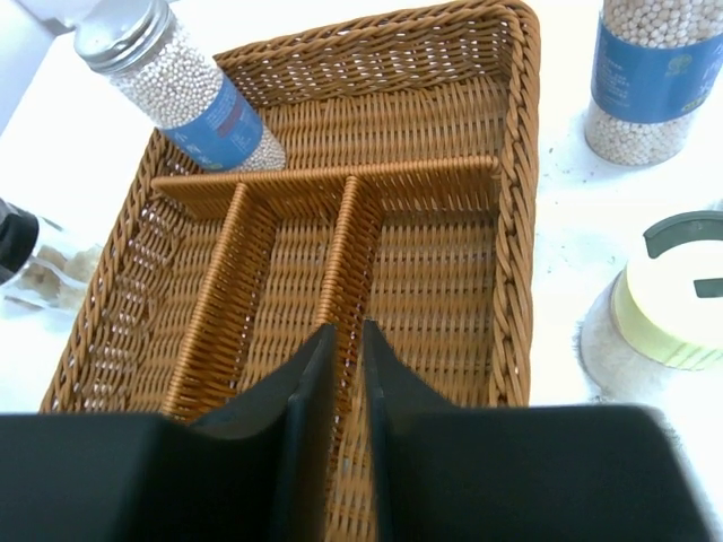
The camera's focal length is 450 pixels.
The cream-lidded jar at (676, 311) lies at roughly fourteen centimetres from the camera.
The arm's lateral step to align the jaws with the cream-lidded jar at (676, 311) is ten centimetres to the right.
